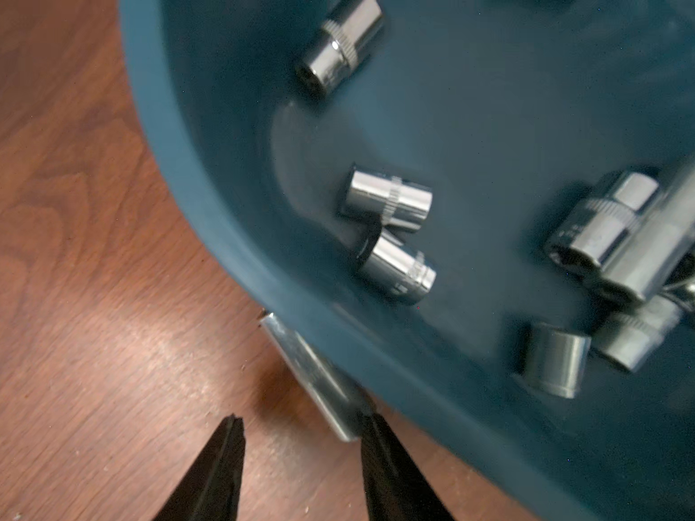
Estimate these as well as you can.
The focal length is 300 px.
Looking at the image, the shallow teal-blue plastic storage box near [502, 99] is positioned relative to the long chrome cylindrical socket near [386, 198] in this vertical direction: up.
Compared with the shallow teal-blue plastic storage box near [502, 99], the jaws are further to the left in the image.
compared to the shallow teal-blue plastic storage box near [502, 99], the long chrome cylindrical socket is more to the left in this shot.
